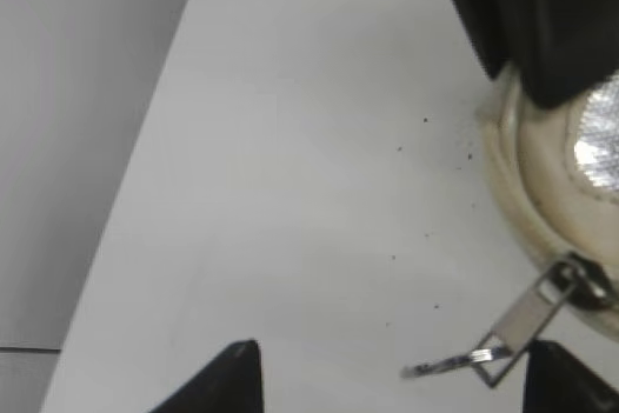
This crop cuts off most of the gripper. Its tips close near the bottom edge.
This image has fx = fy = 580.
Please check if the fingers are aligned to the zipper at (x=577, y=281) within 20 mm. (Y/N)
N

